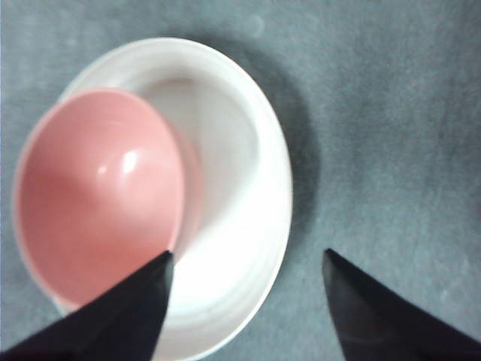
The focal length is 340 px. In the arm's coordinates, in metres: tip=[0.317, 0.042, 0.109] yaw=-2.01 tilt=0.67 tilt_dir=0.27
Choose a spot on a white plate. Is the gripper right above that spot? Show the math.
White plate: at (214, 103)
Spot straight below the gripper: (311, 246)
Error right in the picture ≈ -0.058 m
Error up in the picture ≈ 0.089 m
Picture right, in the arm's axes = (cos(yaw), sin(yaw)) = (cos(-2.01), sin(-2.01)) = (-0.425, -0.905)
Picture up, in the arm's axes = (-sin(yaw), cos(yaw)) = (0.905, -0.425)
Move = error right × picture right + error up × picture up = -0.058 × (-0.425, -0.905) + 0.089 × (0.905, -0.425) = (0.105, 0.015) m
New position = tip + move = (0.317, 0.042) + (0.105, 0.015) = (0.422, 0.057) m
Length of the move = √(0.105² + 0.015²) = 0.106 m
Lined up (within 0.02 m)? 0.106 ≥ 0.02, so no
